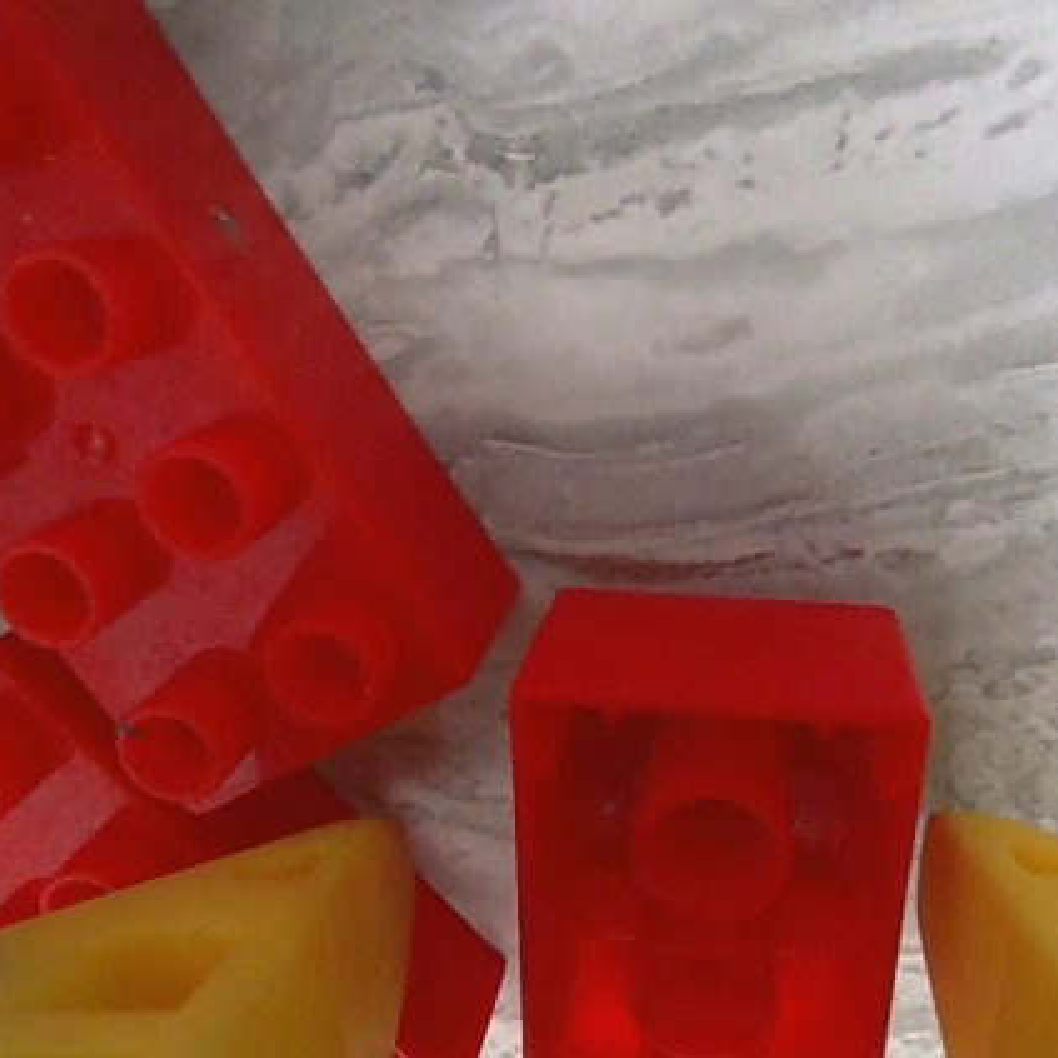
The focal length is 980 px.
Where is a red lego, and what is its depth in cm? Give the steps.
Location: (721, 751)
Endpoints: (518, 845), (911, 845)
Span in the image = 911 - 518 = 393 px
Real span: about 3.1 cm
Depth = focal length * real span / span in the image = 980 * 3.1 / 393 = 7.7 cm
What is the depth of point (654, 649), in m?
0.082
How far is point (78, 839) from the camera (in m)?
0.090
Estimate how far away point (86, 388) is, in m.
0.075
